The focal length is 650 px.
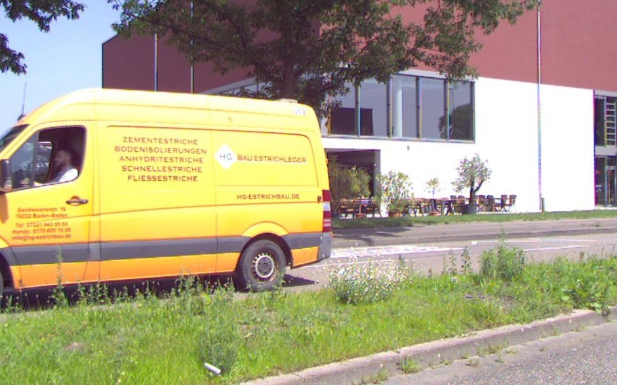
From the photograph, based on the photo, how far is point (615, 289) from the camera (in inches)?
300

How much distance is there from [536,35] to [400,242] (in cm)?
2784

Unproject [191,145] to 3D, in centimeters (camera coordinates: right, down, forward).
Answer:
(-150, -59, 813)

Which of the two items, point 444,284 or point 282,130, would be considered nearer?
point 444,284

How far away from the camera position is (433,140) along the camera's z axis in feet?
115

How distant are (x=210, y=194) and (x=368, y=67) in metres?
15.2

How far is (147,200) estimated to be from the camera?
7.76 m

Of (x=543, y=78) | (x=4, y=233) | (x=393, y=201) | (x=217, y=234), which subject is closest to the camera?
(x=4, y=233)

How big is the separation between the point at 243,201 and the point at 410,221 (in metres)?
13.9

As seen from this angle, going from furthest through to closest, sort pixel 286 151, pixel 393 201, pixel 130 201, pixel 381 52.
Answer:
1. pixel 393 201
2. pixel 381 52
3. pixel 286 151
4. pixel 130 201

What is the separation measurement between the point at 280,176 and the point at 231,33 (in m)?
11.7

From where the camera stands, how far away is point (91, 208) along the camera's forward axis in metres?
7.37

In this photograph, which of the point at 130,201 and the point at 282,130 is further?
the point at 282,130

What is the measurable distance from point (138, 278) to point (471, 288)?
4.76 metres

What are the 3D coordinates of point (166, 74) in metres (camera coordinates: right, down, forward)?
(-10.29, -8.16, 45.64)

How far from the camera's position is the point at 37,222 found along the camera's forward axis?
7009 mm

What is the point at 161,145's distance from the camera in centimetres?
792

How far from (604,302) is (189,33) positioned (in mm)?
15388

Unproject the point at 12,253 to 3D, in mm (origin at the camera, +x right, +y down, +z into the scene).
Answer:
(-3274, 651, 6880)

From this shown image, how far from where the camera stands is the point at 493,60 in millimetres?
37642

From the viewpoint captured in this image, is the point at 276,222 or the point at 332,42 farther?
the point at 332,42

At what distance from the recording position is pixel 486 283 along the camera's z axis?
7.17 m

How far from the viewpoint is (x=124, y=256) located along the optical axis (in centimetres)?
759
